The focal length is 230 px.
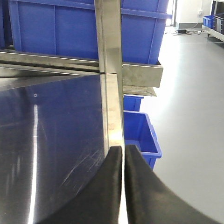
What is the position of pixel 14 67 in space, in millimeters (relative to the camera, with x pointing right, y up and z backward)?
(-271, 125, -658)

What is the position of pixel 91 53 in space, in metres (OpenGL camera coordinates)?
(-0.062, 0.178, -0.705)

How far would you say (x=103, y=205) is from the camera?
0.067 meters

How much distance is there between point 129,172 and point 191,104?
209.4 cm

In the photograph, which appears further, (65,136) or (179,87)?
(179,87)

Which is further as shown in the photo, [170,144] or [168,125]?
[168,125]

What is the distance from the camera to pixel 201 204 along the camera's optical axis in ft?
3.773

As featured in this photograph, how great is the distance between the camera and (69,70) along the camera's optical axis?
659mm

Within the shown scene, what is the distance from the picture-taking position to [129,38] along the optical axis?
2.249 feet

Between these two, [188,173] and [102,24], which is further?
[188,173]

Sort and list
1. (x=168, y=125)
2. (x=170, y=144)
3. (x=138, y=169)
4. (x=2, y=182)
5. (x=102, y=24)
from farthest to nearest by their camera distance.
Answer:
(x=168, y=125) → (x=170, y=144) → (x=102, y=24) → (x=2, y=182) → (x=138, y=169)

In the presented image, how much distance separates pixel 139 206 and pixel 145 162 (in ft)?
0.097

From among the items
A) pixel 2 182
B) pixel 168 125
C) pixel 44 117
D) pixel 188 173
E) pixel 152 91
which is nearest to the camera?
pixel 2 182

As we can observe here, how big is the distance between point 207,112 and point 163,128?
0.474m

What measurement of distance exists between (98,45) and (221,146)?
49.84 inches

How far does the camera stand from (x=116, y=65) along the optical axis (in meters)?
0.627

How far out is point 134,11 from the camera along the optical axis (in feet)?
2.084

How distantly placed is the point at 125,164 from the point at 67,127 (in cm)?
32.6

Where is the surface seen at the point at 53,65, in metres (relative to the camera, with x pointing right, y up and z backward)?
(-0.167, 0.135, -0.670)

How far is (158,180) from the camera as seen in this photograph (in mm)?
84

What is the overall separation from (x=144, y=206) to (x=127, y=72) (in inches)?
25.43

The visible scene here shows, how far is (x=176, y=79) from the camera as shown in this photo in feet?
8.486

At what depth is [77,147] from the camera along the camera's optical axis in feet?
1.192
